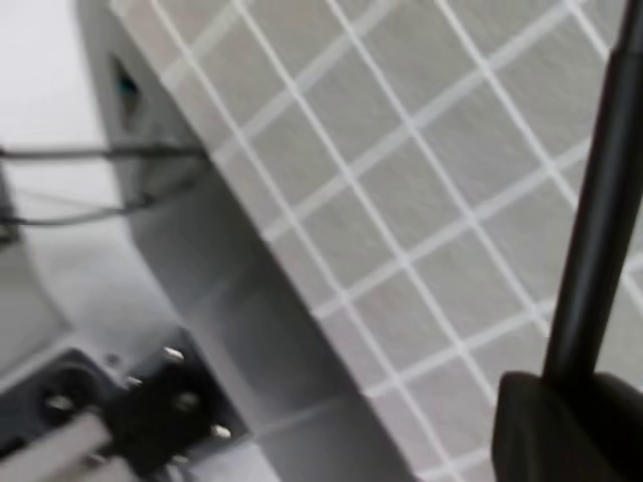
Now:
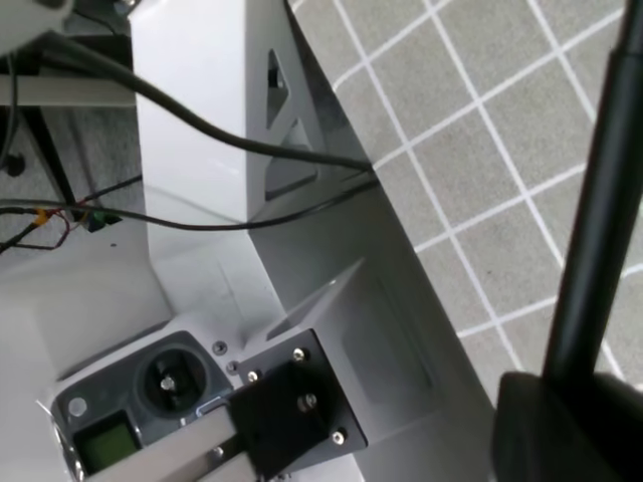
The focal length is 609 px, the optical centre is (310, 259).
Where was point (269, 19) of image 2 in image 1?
[101, 24]
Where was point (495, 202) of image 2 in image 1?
[325, 183]
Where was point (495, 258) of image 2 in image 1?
[333, 237]
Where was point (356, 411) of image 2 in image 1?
[238, 404]
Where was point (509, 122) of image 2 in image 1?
[324, 105]
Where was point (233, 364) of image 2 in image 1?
[126, 373]
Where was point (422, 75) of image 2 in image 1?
[241, 67]
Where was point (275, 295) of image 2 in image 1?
[164, 299]
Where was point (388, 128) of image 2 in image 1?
[220, 122]
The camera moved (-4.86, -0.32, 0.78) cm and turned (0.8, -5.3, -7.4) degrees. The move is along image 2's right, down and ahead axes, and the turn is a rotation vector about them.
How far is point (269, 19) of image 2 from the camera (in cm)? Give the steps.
Match in image 1: (101, 24)
Lens distortion: small
With the camera's turn undone = (101, 24) rotated by (-0.8, 5.3, 7.4) degrees = (193, 19)
Shift in x = 193 - 269 = -76 px
Pixels from centre = 193 - 310 = -117 px
Depth = (focal length * move right - pixels from centre * move ahead) / shift = (609 * (-4.86) - (-117) * 0.78) / (-76) = (-2959.74 - (-91.26)) / (-76) = -2868.48 / (-76) = 37.7 cm
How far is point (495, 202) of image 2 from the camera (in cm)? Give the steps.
Match in image 1: (325, 183)
Lens distortion: small
With the camera's turn undone = (325, 183) rotated by (-0.8, 5.3, 7.4) degrees = (391, 197)
Shift in x = 391 - 495 = -104 px
Pixels from centre = 391 - 310 = 81 px
Depth = (focal length * move right - pixels from centre * move ahead) / shift = (609 * (-4.86) - 81 * 0.78) / (-104) = (-2959.74 - 63.18) / (-104) = -3022.92 / (-104) = 29.1 cm
